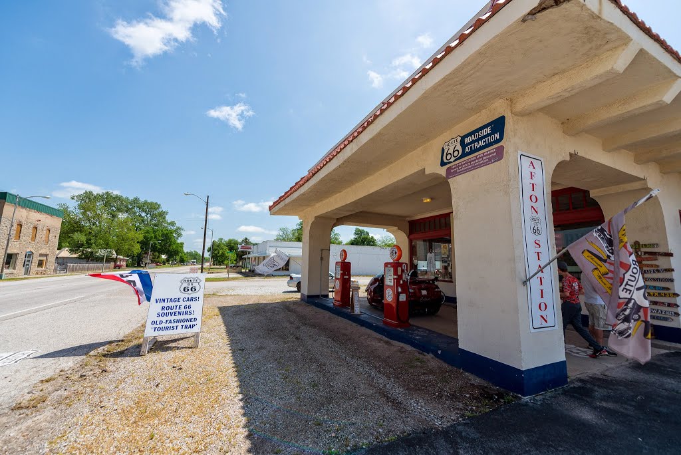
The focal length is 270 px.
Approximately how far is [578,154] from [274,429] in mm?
5533

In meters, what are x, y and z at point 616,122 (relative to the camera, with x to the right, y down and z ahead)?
(4.11, -1.56, 3.99)

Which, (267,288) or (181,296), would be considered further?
(267,288)

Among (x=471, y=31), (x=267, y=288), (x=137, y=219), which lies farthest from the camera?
(x=137, y=219)

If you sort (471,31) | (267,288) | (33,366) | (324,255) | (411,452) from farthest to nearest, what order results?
(267,288), (324,255), (33,366), (471,31), (411,452)

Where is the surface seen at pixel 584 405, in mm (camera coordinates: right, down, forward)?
(2614, 1908, 2879)

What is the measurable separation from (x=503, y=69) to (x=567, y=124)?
1.92 metres

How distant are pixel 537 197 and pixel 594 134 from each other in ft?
6.64

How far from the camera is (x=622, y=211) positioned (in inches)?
104

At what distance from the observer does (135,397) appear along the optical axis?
3092mm

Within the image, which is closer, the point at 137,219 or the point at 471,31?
the point at 471,31

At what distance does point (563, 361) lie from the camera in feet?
11.2

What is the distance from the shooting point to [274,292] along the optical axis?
14023mm

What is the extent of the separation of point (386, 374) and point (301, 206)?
6938 millimetres

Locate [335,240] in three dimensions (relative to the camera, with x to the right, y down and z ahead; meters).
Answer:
(-1.11, 2.89, 59.72)

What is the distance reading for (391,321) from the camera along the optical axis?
19.7ft

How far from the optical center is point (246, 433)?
7.93 ft

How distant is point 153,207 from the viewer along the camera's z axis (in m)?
64.7

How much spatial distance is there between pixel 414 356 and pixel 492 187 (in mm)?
2960

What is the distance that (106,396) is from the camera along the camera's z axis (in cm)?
310

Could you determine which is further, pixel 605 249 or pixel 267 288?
pixel 267 288

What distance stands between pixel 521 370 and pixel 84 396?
507 cm

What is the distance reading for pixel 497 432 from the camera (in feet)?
7.99
